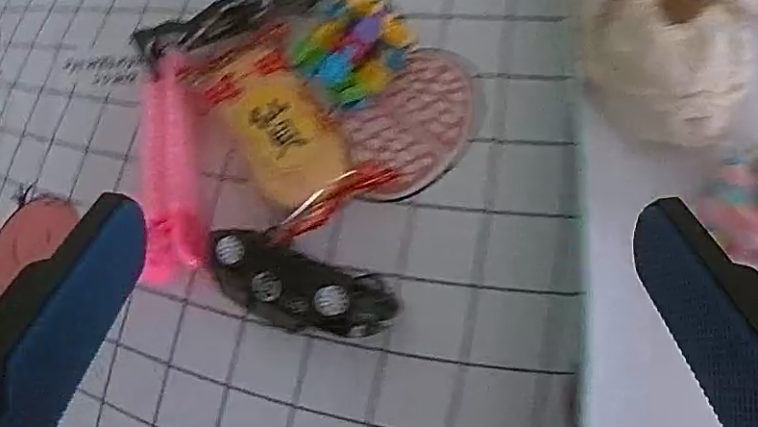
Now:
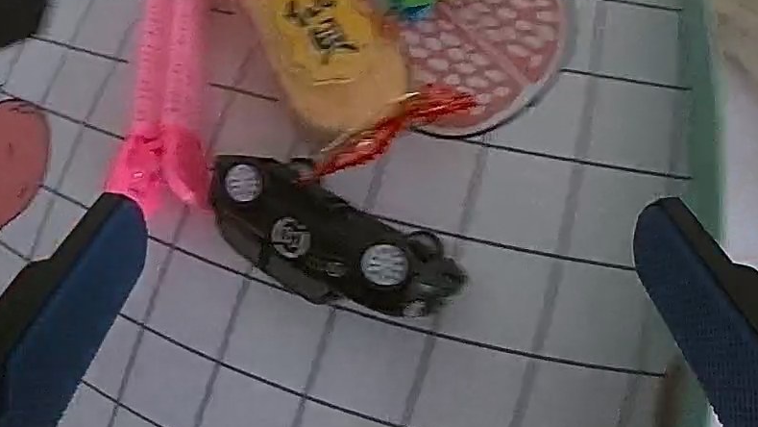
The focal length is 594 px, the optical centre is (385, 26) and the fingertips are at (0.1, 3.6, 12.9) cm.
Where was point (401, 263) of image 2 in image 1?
[344, 298]
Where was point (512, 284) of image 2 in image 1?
[439, 309]
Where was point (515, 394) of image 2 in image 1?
[450, 393]
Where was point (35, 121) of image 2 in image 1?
[65, 212]
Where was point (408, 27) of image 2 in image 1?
[351, 116]
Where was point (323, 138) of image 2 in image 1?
[286, 211]
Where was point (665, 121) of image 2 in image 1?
[556, 173]
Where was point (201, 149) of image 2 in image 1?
[200, 226]
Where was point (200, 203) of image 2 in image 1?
[202, 266]
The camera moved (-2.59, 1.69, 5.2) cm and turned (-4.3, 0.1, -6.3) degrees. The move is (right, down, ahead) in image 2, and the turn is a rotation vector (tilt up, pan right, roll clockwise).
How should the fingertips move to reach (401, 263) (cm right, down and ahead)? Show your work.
Match in image 1: (344, 298)
Lens distortion: too large to triangulate
Depth ≈ 12.7 cm
Right of the camera ≈ 0.4 cm
Down from the camera ≈ 5.4 cm
From the fingertips = (right, down, depth) − fingertips = (0.4, 5.4, 12.7) − (0.1, 3.6, 12.9) = (0.3, 1.8, -0.2) cm
Between the fingers? maybe
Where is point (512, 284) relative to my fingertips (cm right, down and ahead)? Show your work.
Match in image 1: (439, 309)
Lens distortion: significant, but it mostly cancels in the depth
With the camera's turn undone = (439, 309) rotated by (4.3, -0.1, 6.3) degrees = (408, 260)
Disparity in x = 408 − 512 = -104 px
Pixels from centre = 408 − 385 = 23 px
Depth = (focal length × move right − pixels from centre × move ahead) / disparity = (594 × (-2.59) − 23 × 5.2) / (-104) = (-1538.46 − 119.6) / (-104) = -1658.06 / (-104) = 15.9 cm
Right of the camera ≈ 3.7 cm
Down from the camera ≈ 7.6 cm
From the fingertips = (right, down, depth) − fingertips = (3.7, 7.6, 15.9) − (0.1, 3.6, 12.9) = (3.6, 4.0, 3.0) cm
Between the fingers? no
